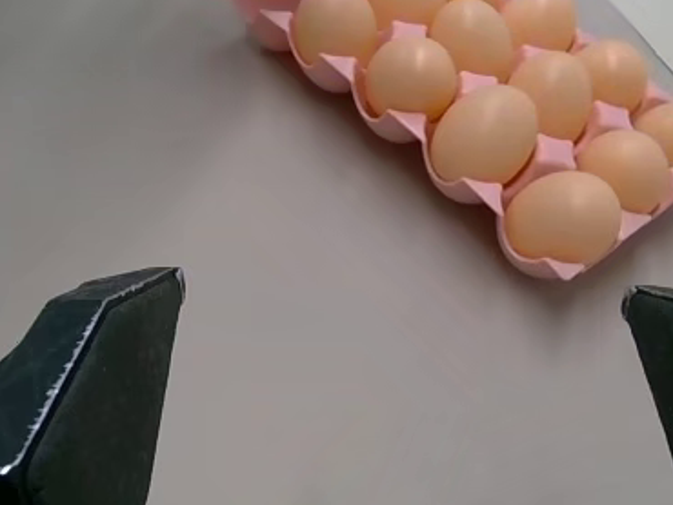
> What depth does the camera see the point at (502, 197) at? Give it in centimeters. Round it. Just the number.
29
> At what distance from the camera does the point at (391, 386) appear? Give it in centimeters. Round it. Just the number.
25
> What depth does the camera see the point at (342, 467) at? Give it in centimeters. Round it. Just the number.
22
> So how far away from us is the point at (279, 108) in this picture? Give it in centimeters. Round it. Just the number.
34
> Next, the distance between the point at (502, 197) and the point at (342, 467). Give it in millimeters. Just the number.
127
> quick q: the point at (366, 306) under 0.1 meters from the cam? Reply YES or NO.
NO
